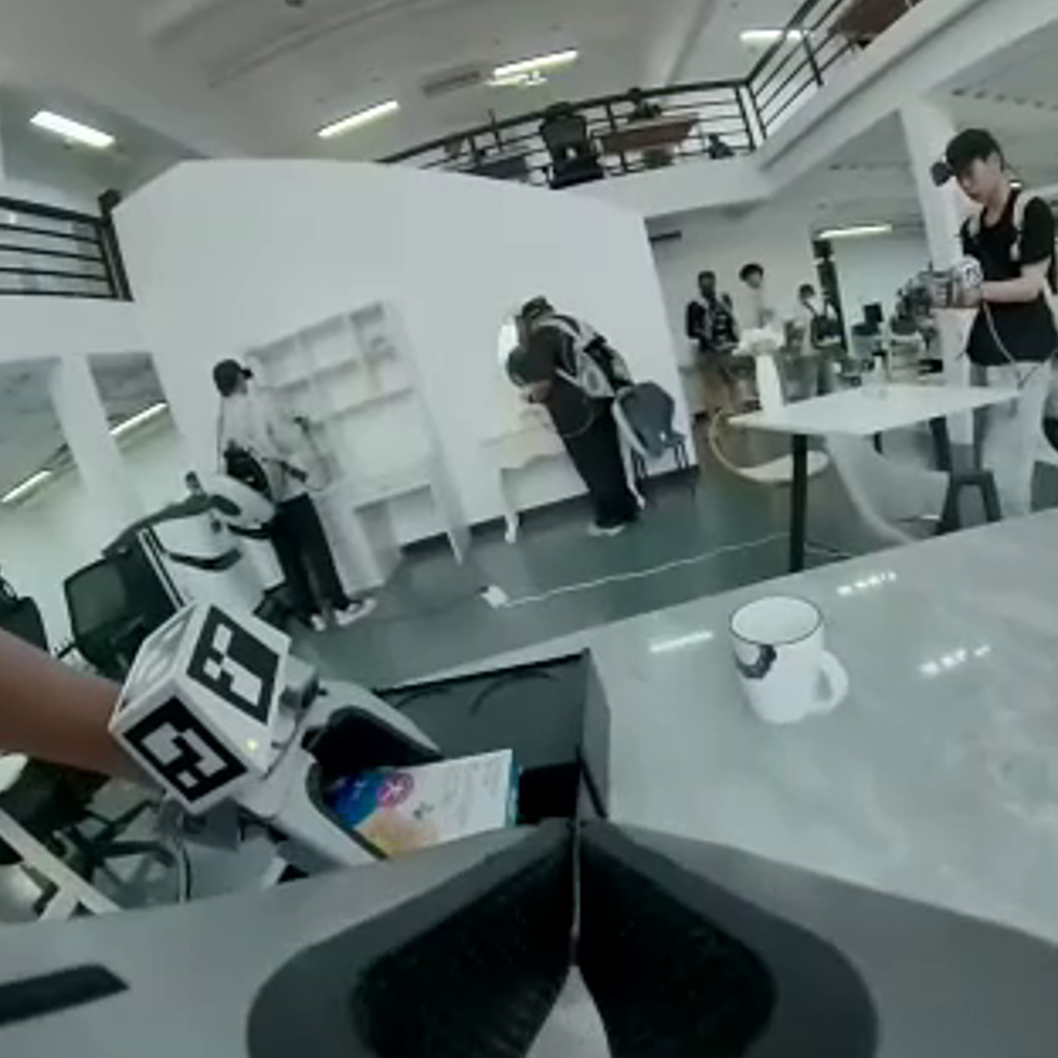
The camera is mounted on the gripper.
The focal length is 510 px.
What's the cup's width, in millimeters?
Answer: 69 mm
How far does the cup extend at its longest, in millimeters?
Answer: 108 mm
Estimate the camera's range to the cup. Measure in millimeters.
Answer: 397 mm
